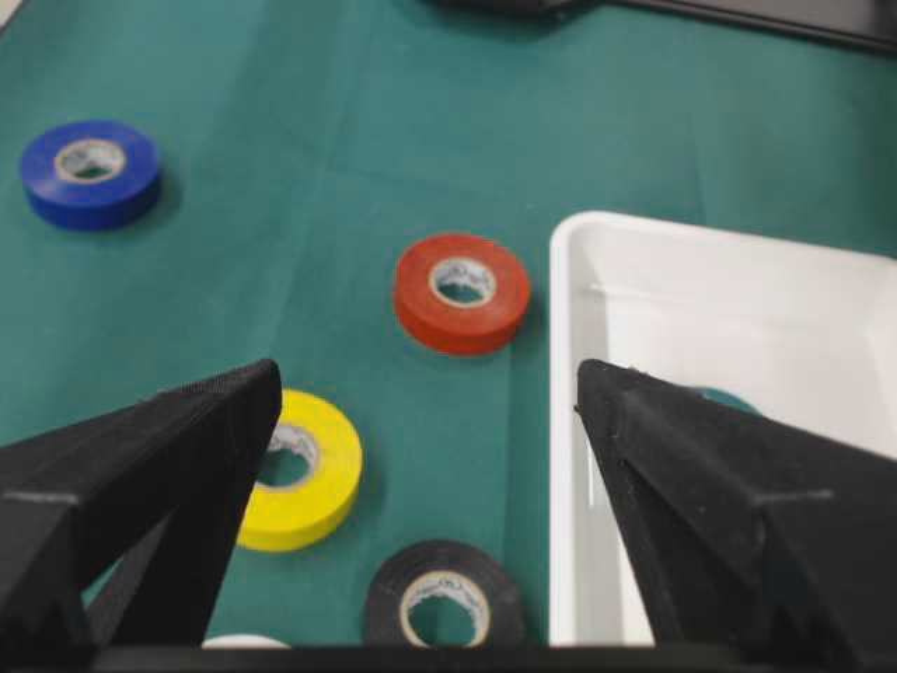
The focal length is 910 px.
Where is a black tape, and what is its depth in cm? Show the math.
Location: (422, 561)
Opposite edges: (369, 591), (519, 593)
Size in the image = sqrt((519 - 369)**2 + (593 - 591)**2) = 150 px
True size ~ 6.2 cm
Depth = focal length * true size / size in the image = 910 * 6.2 / 150 = 37.6 cm
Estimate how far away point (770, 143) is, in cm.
63.3
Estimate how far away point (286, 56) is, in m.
0.61
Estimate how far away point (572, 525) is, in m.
0.38
